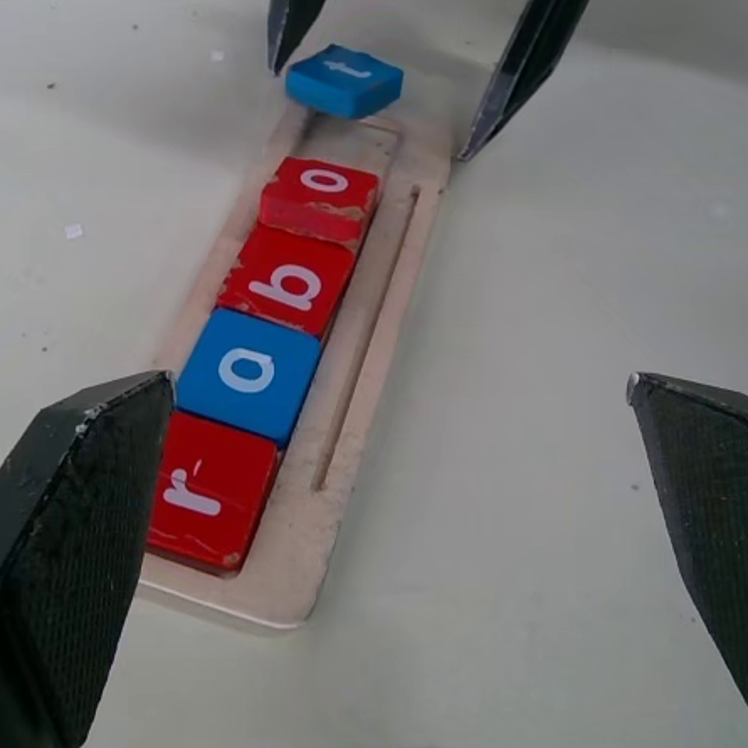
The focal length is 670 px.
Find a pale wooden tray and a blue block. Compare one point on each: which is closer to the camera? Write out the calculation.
Pale wooden tray: at (269, 595), depth: about 15.2 cm
Blue block: at (251, 368), depth: about 17.5 cm
Comparison: 15.2 < 17.5
Answer: pale wooden tray
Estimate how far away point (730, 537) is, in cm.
7.8
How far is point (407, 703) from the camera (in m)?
0.14
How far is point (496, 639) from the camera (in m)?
0.15
